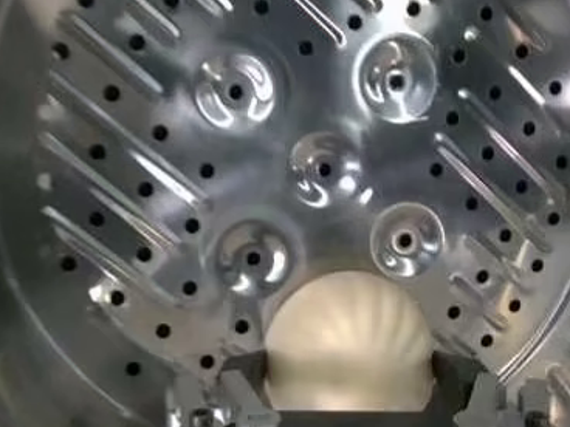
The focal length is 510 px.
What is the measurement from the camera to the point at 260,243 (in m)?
0.23

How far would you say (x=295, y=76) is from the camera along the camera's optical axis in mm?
221

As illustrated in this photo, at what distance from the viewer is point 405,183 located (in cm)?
22.9

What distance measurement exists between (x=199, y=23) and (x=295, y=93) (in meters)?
0.05

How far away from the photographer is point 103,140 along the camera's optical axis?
21.6 centimetres

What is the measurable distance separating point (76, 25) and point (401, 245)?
163 millimetres

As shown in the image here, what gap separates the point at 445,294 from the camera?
0.23 metres

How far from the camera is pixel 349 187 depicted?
22.7 centimetres

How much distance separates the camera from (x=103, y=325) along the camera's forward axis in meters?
0.22

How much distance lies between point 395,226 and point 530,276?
0.07 metres

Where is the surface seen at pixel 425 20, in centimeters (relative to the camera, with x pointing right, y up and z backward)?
(6.2, 8.5, -22.4)

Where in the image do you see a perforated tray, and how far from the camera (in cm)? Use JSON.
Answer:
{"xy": [338, 158], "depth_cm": 22.6}

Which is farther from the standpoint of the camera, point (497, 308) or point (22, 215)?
point (497, 308)

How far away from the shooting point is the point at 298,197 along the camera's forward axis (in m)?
0.23

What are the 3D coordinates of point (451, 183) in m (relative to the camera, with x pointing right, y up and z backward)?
(0.078, 0.014, -0.231)

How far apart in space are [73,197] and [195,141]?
5.4cm
